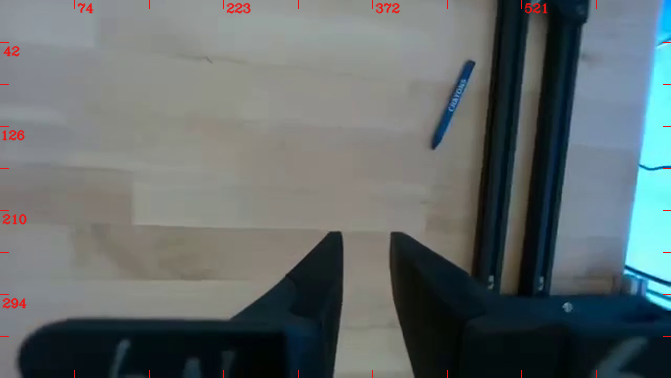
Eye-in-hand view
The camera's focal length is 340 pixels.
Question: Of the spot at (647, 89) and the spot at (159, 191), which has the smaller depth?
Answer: the spot at (159, 191)

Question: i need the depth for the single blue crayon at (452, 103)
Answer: roughly 32.6 cm

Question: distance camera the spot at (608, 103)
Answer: roughly 33.9 cm

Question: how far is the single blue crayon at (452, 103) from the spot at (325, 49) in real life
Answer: roughly 13.0 cm

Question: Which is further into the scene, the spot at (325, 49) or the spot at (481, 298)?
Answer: the spot at (325, 49)

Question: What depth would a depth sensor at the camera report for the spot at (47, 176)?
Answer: roughly 28.4 cm

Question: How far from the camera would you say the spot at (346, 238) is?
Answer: roughly 32.3 cm

